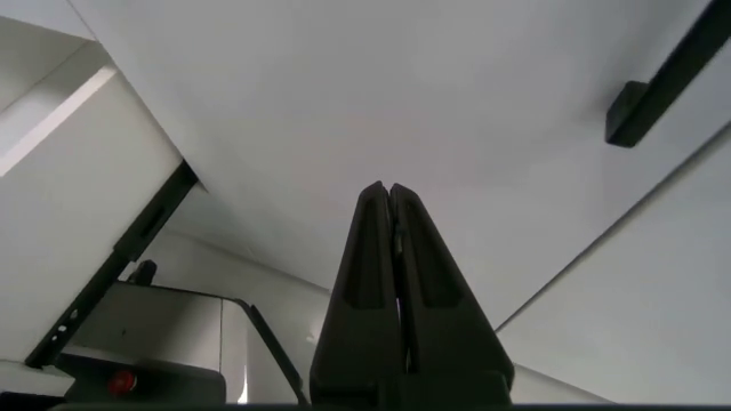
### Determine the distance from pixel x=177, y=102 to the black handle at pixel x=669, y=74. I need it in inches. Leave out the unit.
11.5

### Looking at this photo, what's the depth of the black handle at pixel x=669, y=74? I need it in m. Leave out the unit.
0.117

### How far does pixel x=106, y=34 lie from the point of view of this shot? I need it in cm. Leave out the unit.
25.0

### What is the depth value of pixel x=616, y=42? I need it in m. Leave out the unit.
0.123

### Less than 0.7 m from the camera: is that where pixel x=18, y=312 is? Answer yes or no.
Yes

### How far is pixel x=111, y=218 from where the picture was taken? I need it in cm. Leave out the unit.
35.0

